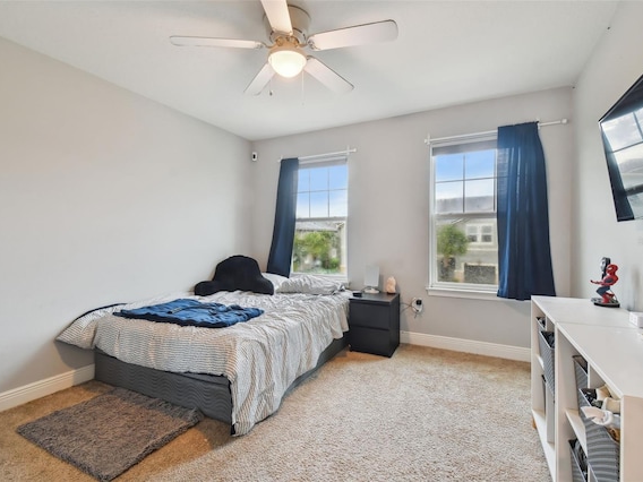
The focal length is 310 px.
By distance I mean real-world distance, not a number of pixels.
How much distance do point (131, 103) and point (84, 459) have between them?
109 inches

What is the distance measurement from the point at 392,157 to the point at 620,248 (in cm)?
213

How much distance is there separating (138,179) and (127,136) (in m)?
0.39

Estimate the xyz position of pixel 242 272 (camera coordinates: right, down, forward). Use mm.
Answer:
(-932, 367, 3645)

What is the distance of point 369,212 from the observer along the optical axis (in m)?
3.59

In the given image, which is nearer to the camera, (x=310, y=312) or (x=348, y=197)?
(x=310, y=312)

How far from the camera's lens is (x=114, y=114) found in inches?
107

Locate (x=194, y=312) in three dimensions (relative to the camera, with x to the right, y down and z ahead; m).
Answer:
(-0.98, 0.55, 2.37)

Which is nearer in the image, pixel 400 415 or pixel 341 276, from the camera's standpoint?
pixel 400 415

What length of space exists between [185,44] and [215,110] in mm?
1553

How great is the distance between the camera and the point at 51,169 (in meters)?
2.32

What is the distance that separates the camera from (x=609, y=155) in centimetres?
171

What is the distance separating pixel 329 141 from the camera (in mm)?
3827

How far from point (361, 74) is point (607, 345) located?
2.37 m

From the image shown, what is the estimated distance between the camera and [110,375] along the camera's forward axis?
2420 mm

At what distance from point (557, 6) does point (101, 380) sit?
162 inches

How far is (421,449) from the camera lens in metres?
1.72

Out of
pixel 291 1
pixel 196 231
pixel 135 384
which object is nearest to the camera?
pixel 291 1

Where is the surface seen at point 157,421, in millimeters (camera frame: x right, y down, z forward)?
(-1026, 1130, 1922)

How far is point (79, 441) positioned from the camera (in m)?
1.72

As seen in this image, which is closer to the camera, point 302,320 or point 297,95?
point 302,320

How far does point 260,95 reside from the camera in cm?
293

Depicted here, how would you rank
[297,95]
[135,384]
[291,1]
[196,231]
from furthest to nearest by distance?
1. [196,231]
2. [297,95]
3. [135,384]
4. [291,1]
